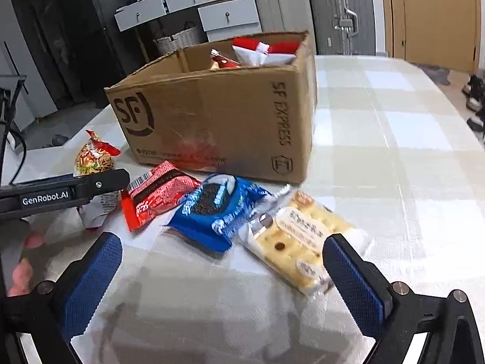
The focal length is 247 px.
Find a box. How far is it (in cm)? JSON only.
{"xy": [222, 122], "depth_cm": 19.2}
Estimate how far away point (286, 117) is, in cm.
16.7
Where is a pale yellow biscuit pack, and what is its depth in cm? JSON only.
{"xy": [302, 239], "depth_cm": 16.6}
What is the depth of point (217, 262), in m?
0.183
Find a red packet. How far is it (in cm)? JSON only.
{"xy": [157, 194], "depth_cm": 21.7}
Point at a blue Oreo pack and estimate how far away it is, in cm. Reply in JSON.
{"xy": [219, 206], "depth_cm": 19.5}
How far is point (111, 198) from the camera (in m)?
0.217
